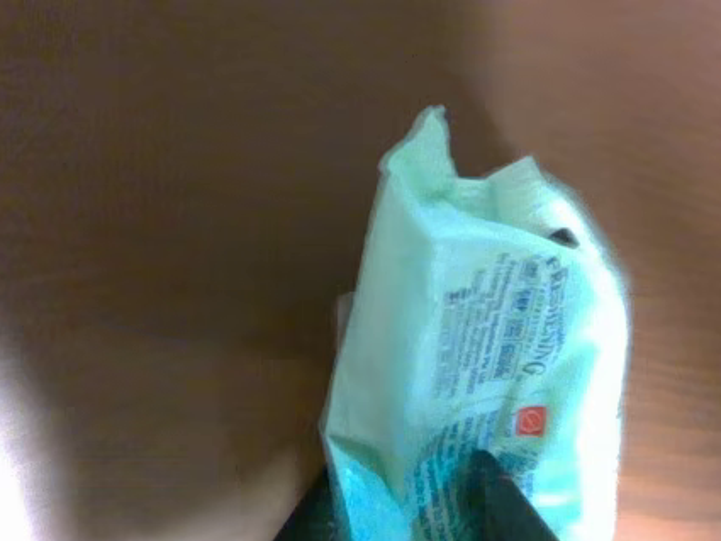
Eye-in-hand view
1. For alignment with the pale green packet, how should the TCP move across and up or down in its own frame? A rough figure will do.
right 0 inches and up 1 inch
